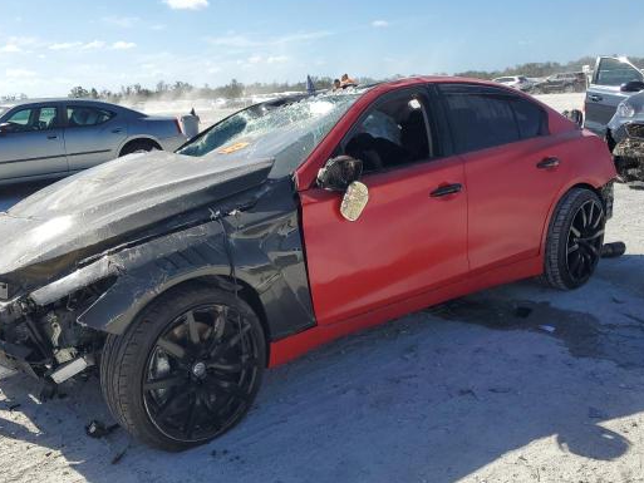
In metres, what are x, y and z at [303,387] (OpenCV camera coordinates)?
(-0.11, 0.84, 3.61)

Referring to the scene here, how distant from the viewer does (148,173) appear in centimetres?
378

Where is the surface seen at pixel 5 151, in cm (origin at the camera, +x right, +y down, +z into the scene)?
(-472, -135, 940)

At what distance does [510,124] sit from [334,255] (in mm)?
1827

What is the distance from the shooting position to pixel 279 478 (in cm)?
279

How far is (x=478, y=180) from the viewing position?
13.2 feet

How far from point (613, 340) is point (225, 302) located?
2.51 metres

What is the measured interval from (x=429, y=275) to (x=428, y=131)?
0.90 m

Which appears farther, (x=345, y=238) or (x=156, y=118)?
(x=156, y=118)

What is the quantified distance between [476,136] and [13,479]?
3269 mm

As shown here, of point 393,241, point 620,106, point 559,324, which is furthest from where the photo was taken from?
point 620,106

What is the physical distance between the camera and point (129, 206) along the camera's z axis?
3207 mm

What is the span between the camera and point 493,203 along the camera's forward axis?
4.12 meters

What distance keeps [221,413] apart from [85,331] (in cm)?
77

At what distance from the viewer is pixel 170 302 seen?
286 cm

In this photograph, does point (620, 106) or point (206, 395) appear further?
point (620, 106)

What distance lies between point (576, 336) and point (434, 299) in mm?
967

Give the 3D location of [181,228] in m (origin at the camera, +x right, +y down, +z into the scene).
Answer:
(-0.67, -0.06, 3.02)

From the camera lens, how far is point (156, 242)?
2.93 meters

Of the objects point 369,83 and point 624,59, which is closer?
point 369,83

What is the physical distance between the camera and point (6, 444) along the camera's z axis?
3.12 metres

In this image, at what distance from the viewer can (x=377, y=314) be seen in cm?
365

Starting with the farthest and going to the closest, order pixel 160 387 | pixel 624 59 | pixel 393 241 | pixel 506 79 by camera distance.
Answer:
pixel 506 79 → pixel 624 59 → pixel 393 241 → pixel 160 387
